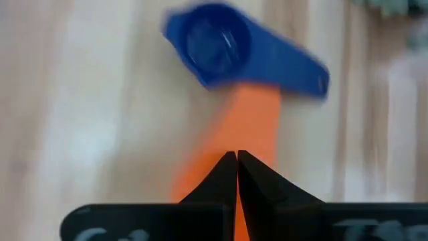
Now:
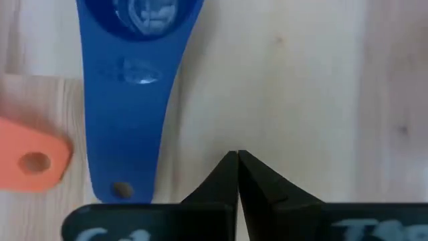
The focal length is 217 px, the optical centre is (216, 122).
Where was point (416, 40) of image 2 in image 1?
out of view
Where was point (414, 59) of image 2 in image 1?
out of view
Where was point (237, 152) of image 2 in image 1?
on the gripper
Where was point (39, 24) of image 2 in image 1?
out of view
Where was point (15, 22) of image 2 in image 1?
out of view
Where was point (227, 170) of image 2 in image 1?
on the gripper
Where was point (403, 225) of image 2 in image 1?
on the gripper
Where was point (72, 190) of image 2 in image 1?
[47, 36]
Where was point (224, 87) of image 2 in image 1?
out of view
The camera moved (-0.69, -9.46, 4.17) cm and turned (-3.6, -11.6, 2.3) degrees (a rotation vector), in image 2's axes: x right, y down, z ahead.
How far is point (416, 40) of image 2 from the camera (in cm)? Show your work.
In image 1: out of view, so can't triangulate
Depth ~ 11.3 cm
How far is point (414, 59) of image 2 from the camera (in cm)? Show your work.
In image 1: out of view, so can't triangulate
Depth ~ 11.2 cm
